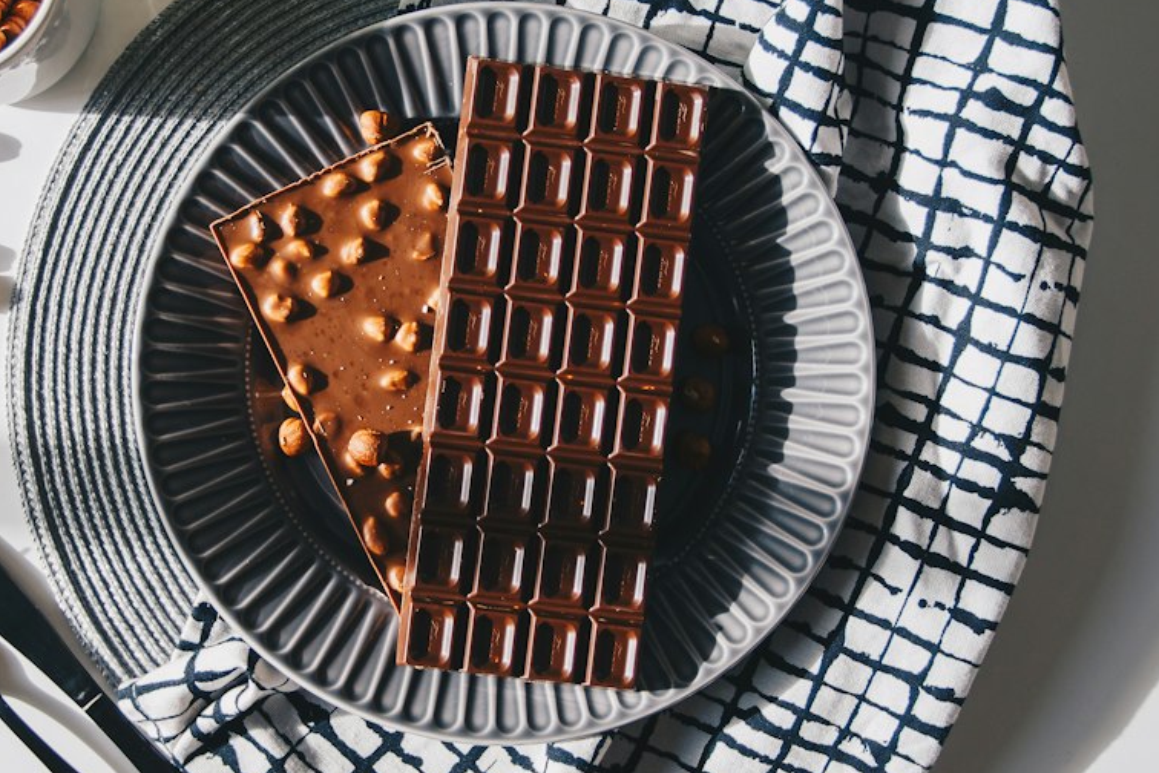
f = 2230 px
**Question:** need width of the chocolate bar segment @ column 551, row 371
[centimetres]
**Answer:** 7.5 centimetres

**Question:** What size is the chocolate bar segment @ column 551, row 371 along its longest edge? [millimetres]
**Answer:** 190 millimetres

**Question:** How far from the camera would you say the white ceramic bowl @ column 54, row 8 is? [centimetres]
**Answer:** 71.7 centimetres

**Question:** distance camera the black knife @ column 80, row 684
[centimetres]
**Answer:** 75.7 centimetres

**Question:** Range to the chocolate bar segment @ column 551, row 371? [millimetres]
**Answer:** 698 millimetres

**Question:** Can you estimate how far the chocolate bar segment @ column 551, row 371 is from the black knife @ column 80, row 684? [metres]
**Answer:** 0.200 metres

